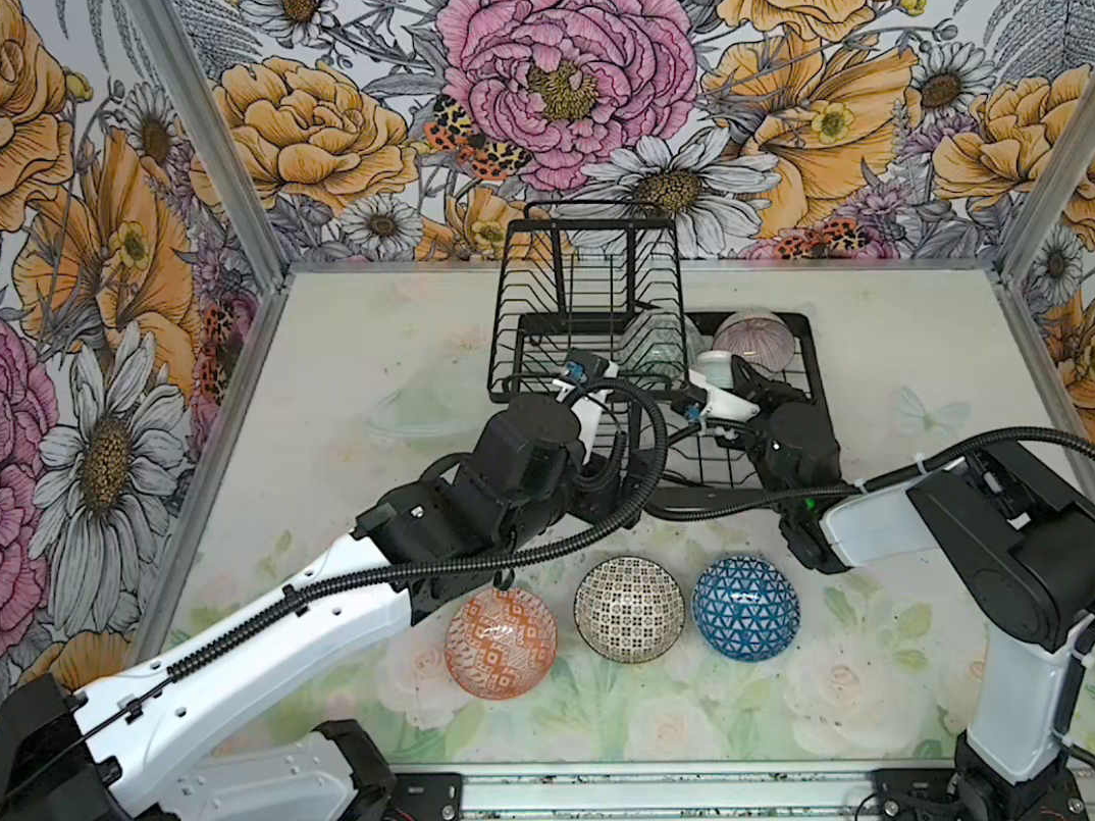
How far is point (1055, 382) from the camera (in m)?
1.16
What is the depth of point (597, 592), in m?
0.87
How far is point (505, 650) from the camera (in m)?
0.85
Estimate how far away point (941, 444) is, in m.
1.03
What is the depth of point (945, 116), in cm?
107.8
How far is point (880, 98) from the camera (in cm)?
105.3
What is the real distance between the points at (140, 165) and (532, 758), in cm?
81.1
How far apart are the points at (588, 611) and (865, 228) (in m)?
0.75
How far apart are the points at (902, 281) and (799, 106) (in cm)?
36.4
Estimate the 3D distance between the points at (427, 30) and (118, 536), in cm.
70.5
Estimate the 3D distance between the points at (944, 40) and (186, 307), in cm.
105.4
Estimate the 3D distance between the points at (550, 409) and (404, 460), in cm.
51.2
